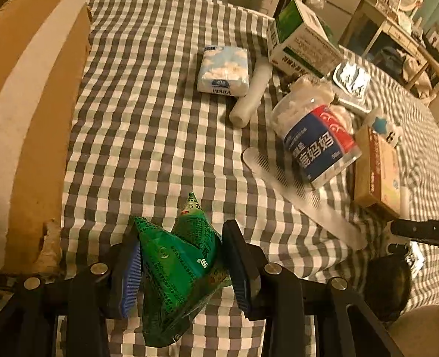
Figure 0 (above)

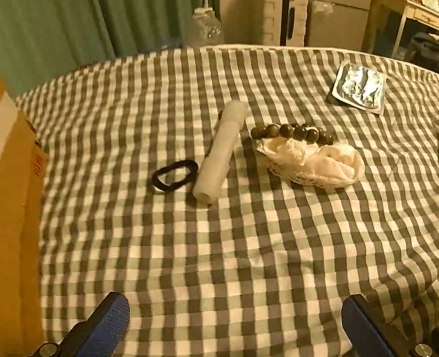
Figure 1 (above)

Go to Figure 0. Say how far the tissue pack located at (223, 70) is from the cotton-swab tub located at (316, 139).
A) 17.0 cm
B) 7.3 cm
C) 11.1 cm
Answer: C
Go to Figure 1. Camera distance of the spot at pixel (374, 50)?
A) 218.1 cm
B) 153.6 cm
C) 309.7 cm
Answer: B
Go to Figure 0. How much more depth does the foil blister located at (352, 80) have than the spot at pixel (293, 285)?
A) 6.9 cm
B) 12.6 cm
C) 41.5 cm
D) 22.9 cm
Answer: D
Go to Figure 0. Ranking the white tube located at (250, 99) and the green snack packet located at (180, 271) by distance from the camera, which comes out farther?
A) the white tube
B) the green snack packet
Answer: A
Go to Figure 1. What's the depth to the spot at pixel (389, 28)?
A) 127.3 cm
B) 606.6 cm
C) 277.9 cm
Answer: A
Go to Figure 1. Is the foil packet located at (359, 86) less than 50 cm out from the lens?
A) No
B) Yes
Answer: B
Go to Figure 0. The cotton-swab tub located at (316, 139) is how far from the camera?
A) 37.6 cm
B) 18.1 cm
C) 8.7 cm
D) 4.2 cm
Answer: B
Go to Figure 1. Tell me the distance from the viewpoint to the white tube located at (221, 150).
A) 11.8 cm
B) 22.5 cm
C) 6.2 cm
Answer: B
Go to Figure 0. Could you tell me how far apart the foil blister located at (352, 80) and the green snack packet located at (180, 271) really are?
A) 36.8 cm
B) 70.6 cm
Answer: A
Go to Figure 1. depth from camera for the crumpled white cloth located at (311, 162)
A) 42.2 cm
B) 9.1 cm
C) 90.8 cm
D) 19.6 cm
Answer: D
